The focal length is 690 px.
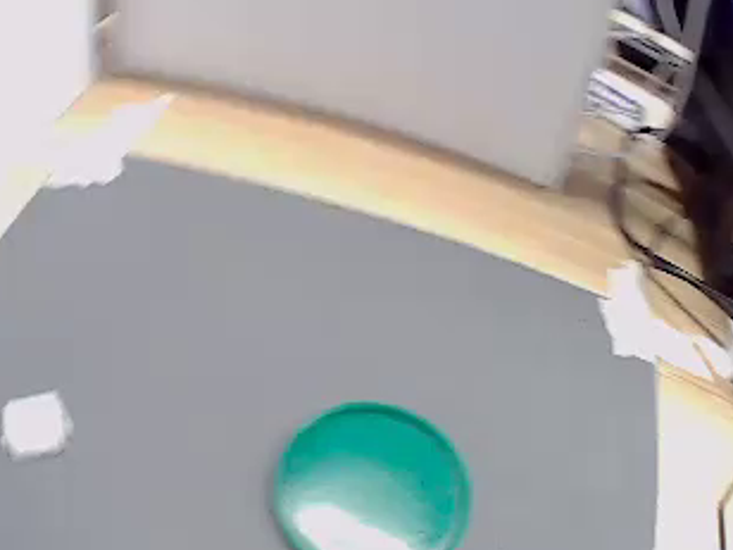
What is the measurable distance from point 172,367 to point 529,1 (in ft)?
0.981

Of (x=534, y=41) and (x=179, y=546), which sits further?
(x=534, y=41)

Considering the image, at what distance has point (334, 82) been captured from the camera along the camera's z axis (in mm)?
449

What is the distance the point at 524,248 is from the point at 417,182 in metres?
0.082

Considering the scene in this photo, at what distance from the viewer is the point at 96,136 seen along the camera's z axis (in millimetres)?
411

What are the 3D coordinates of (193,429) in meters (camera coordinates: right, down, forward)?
(-0.074, 0.067, 0.284)

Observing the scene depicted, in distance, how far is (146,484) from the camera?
10.28 inches

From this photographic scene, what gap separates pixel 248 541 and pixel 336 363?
100 mm

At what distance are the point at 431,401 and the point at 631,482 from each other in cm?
12.3

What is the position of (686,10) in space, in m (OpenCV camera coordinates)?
(0.301, -0.250, 0.429)

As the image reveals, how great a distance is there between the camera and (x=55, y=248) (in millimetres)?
339

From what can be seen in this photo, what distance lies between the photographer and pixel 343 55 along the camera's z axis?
0.429 m

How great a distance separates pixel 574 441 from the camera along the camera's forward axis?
0.321 m

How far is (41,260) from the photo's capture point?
1.088 feet

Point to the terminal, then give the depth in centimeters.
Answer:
(34, 427), 26.3 centimeters

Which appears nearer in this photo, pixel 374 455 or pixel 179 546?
pixel 179 546

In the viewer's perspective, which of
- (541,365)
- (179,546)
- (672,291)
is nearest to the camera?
(179,546)

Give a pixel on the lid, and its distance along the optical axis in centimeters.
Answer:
(370, 489), 27.9 centimeters

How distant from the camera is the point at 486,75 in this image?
1.348 ft
